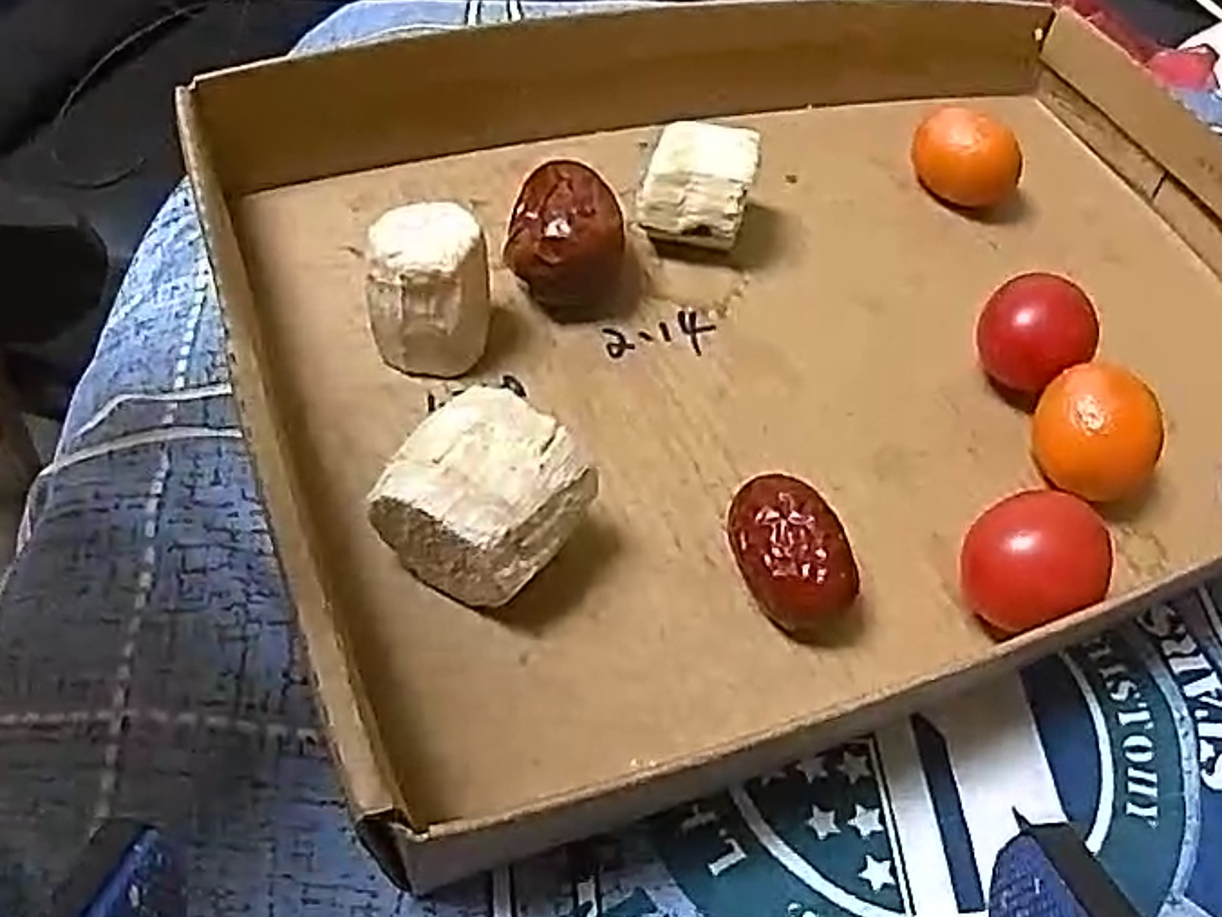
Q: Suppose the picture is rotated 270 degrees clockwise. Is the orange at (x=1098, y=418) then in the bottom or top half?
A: top
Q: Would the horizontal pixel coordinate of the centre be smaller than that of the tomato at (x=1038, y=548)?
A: yes
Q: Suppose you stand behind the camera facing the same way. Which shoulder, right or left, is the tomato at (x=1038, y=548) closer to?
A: right
